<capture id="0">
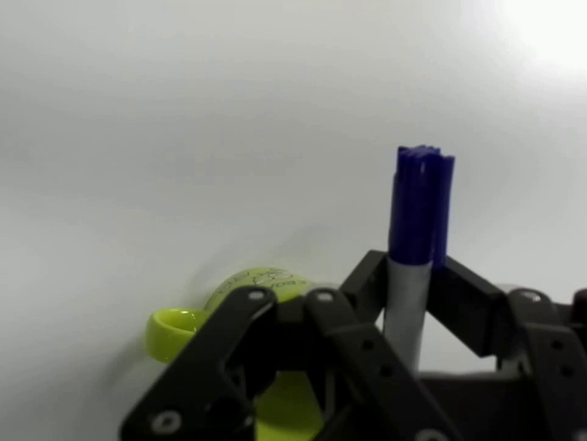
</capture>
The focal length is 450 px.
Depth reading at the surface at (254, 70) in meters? 0.309 metres, roughly.
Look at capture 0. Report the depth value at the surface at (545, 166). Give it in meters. Depth: 0.403 metres.
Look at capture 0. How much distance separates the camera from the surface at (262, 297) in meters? Looks like 0.122 metres.
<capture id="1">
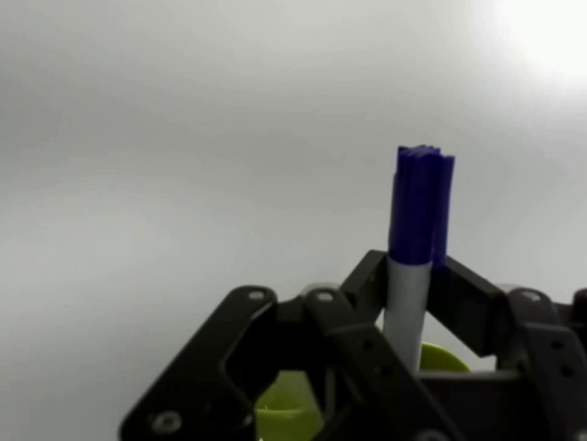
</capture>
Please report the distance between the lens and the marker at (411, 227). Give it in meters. Around 0.140 metres.
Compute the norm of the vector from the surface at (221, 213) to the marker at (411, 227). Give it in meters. roughly 0.161 metres
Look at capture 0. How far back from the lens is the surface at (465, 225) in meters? 0.376 metres.
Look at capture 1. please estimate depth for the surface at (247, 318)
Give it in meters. I'd estimate 0.111 metres.
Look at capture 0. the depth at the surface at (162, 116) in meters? Around 0.291 metres.
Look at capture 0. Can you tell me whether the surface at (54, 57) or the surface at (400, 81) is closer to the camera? The surface at (54, 57) sits closer.
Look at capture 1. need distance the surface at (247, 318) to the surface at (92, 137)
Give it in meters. They're about 0.197 metres apart.
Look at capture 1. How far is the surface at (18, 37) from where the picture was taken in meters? Roughly 0.260 metres.
